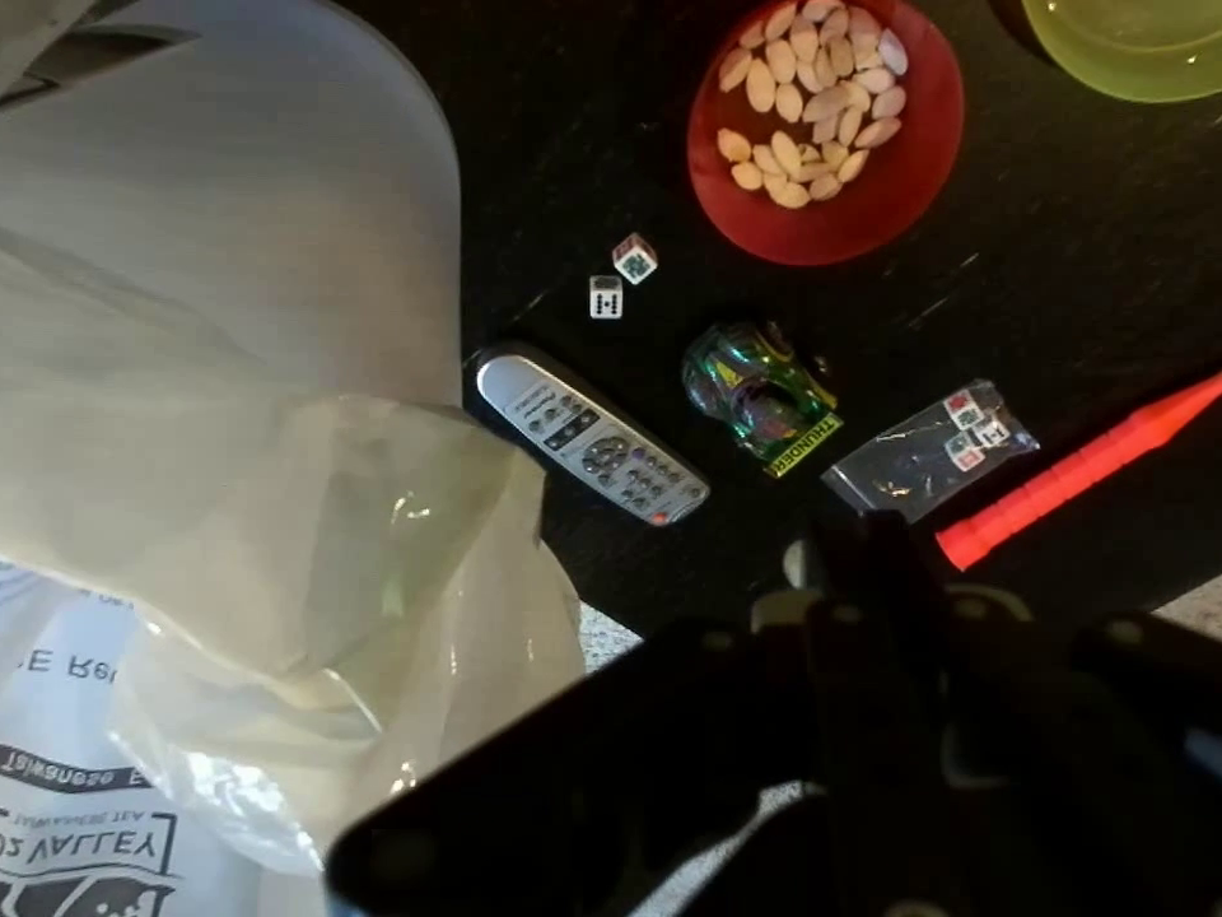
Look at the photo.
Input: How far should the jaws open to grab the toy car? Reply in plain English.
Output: 53 millimeters, roughly.
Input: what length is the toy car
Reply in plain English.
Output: It comes to about 87 millimeters.
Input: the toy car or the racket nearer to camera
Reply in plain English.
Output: Pretty sure it's the toy car.
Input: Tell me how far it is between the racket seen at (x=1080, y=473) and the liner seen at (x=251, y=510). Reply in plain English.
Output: Around 541 millimeters, point to point.
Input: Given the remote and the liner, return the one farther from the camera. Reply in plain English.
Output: The remote is deeper.
